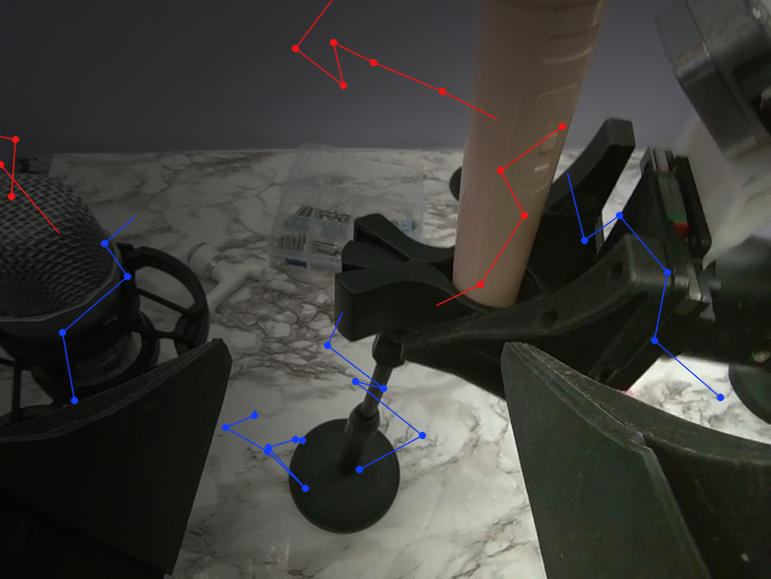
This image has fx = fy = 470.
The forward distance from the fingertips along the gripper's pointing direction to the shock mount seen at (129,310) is 44 mm.
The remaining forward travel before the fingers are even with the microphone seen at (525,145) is 62 mm.
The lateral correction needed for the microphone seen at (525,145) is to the right.
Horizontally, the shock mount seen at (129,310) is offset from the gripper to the left.
